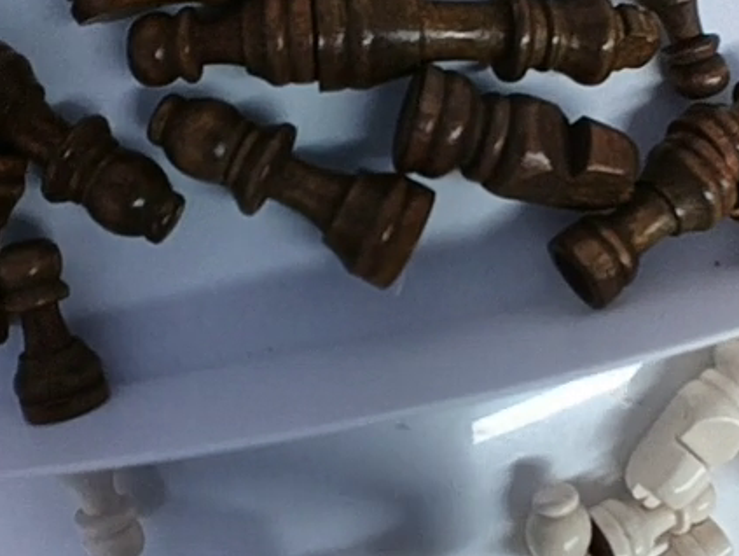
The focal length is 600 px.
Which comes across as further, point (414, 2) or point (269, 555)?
point (269, 555)

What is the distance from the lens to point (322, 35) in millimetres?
75

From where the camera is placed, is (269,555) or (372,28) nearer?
(372,28)

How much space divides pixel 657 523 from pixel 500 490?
0.107ft

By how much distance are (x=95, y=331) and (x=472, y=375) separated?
0.062 meters

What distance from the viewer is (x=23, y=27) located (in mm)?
84

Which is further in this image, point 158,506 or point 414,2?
point 158,506

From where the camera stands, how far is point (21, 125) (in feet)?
0.255

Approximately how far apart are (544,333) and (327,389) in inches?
1.30

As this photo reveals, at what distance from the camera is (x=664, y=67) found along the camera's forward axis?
9.3 centimetres

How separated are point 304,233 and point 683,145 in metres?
0.063

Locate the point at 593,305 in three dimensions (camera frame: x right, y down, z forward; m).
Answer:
(0.036, 0.004, 0.092)

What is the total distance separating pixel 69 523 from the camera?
100 millimetres

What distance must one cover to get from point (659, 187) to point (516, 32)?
0.111ft

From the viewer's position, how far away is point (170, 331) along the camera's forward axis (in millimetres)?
95

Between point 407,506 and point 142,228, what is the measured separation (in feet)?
0.218

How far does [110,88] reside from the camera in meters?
0.087

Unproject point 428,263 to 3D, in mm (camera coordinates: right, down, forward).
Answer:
(10, -2, 96)

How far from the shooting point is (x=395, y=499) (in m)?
0.104

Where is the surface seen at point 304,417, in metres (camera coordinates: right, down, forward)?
(-0.008, 0.017, 0.072)

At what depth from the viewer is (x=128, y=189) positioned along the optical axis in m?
0.081
